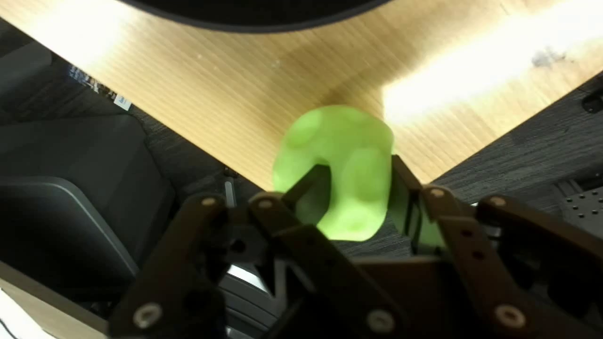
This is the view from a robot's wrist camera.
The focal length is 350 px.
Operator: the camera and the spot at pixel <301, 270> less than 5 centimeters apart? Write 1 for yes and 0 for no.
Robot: 0
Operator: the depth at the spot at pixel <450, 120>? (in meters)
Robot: 0.193 meters
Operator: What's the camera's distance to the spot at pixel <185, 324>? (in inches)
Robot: 2.9 inches
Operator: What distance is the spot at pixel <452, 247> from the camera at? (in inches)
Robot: 3.6 inches
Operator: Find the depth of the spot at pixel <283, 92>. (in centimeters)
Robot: 19.7 centimeters
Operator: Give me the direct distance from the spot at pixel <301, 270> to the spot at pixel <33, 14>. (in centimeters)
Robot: 21.0 centimeters
